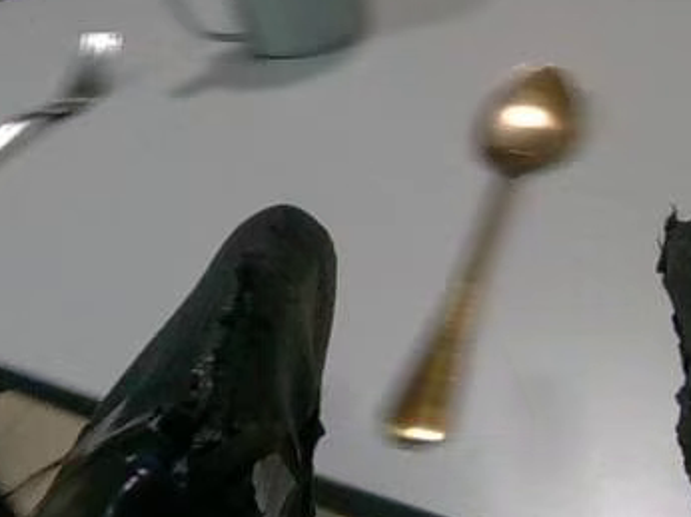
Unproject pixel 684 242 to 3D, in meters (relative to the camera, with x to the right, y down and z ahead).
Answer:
(0.040, -0.002, 0.091)

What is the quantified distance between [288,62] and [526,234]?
22.1 centimetres

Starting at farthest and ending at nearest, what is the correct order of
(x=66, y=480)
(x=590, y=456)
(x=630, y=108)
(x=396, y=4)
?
(x=396, y=4), (x=630, y=108), (x=590, y=456), (x=66, y=480)

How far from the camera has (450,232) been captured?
295mm

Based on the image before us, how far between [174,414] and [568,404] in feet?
0.59

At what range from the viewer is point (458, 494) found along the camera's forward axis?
0.21 meters

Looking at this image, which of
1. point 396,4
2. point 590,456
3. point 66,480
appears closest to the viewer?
point 66,480

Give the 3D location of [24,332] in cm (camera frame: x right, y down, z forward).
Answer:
(-11.5, 2.6, 31.4)

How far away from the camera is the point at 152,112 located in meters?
0.44

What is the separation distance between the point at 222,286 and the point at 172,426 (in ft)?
0.06

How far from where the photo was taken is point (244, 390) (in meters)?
0.07

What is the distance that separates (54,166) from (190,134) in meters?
0.07

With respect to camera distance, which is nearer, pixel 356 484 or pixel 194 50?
pixel 356 484

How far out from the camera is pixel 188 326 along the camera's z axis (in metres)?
0.07

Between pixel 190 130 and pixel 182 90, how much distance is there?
4.9 cm

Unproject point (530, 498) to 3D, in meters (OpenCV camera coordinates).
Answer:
(0.047, 0.061, 0.208)

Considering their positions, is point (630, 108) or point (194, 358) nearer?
point (194, 358)

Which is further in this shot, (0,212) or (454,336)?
(0,212)

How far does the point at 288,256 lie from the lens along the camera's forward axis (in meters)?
0.09

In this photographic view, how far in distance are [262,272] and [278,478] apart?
0.77 inches

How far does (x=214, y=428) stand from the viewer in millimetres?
66

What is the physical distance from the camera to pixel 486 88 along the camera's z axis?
14.81 inches

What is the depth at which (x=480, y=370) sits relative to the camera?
24.3cm
